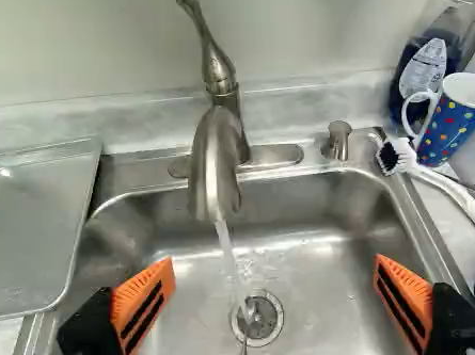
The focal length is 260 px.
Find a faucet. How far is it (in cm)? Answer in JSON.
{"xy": [220, 142], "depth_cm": 25.1}
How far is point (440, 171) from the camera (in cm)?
48.1
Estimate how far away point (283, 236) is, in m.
0.602
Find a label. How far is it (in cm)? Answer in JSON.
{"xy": [424, 70], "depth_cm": 41.7}
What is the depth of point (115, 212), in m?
0.467
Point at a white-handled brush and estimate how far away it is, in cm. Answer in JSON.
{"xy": [395, 156], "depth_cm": 44.3}
